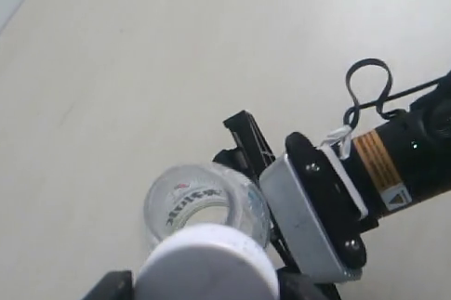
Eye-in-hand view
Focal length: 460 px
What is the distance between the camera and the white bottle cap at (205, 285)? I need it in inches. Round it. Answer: 4 inches
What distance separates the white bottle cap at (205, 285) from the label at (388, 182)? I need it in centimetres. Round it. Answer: 20 centimetres
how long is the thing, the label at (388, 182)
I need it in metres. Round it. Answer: 0.05 metres
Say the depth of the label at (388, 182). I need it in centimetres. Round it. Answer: 27 centimetres
